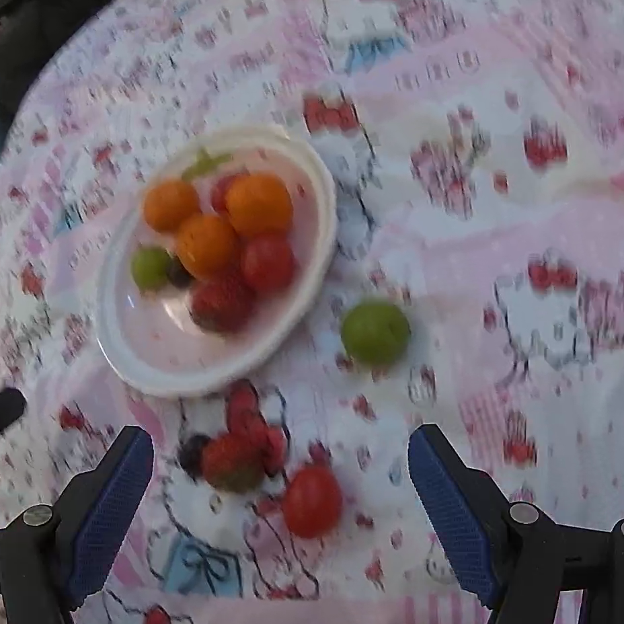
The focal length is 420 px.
Splitting the picture with one vertical line so the green fruit @ <374, 331> and the dark grape @ <194, 451> land on different sides, which side gets the dark grape @ <194, 451>: left or right?
left
Assuming x increases rightward, does the white plate @ <136, 367> have a larger x-coordinate than the image's centre pixel?
no
Which half of the picture (left or right) would you mask so that the part of the white plate @ <136, 367> disappears?
left
If you removed whichever of the strawberry @ <233, 462> or the green fruit @ <374, 331> is further left in the image, which would remain?
the green fruit
